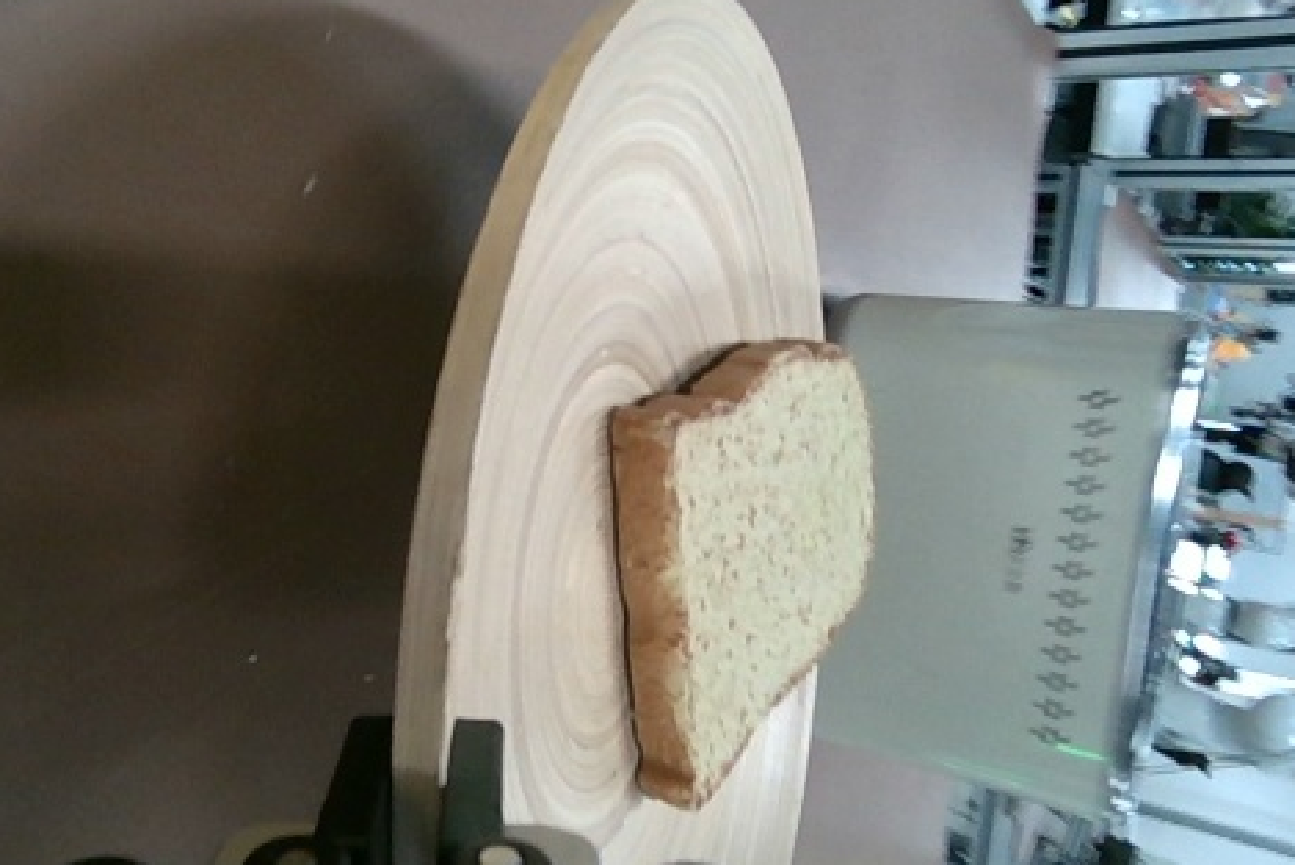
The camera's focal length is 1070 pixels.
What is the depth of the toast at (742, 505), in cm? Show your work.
Real span ≈ 11.4 cm
Edge pixels: (734, 345), (755, 731)
Span in pixels = √((755 − 734)² + (731 − 345)²) = 387 px
Depth = focal length × real span / span in pixels = 1070 × 11.4 / 387 = 31.5 cm
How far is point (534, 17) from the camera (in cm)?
33.4
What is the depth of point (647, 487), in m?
0.27
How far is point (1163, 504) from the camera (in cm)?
46.2
